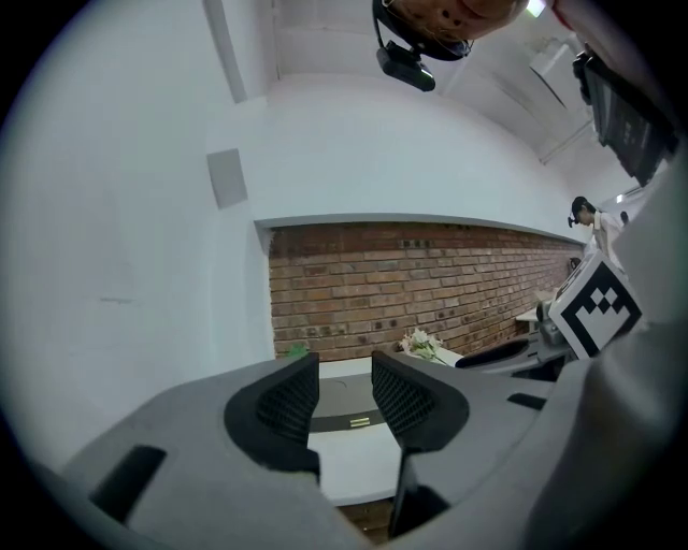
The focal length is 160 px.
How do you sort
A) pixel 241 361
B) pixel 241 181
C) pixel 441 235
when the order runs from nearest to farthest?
1. pixel 241 361
2. pixel 241 181
3. pixel 441 235

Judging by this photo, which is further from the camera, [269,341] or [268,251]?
[268,251]

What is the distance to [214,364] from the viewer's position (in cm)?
44.5

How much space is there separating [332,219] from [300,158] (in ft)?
1.211

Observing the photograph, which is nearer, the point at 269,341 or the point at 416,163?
the point at 269,341

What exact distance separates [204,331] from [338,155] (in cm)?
97.6

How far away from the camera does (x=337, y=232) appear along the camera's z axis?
83.5 cm

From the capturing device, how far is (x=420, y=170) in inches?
30.44

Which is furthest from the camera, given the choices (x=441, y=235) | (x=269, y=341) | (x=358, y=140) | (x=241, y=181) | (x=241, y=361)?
(x=441, y=235)

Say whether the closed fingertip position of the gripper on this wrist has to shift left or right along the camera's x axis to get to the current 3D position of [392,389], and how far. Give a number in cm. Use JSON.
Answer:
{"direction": "right", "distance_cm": 1.7}

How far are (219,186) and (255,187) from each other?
16.3 centimetres

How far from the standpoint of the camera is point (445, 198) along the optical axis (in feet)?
2.511

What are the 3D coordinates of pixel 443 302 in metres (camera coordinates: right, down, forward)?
(0.551, 0.164, 0.823)

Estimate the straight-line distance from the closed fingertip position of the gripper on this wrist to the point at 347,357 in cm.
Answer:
70.6

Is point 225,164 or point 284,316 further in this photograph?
point 284,316

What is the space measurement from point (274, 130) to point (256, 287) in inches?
35.50

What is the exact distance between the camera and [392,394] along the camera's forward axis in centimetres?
7.3

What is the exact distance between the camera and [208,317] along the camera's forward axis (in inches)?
18.64

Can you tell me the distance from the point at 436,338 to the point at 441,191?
0.815 meters

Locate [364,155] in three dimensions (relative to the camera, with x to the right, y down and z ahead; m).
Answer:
(0.104, -0.630, 0.747)

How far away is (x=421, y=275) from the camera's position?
839 millimetres

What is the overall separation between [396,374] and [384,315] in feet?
2.440

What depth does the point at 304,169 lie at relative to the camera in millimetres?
695

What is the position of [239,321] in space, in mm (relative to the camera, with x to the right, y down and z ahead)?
(-377, 172, 504)

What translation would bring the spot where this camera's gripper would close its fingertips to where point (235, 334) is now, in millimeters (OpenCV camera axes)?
(-394, 164, 380)

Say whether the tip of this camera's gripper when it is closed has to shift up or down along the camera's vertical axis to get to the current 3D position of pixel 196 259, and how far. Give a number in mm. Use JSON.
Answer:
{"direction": "up", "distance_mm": 102}

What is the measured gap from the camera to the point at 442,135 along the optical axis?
2.851 ft
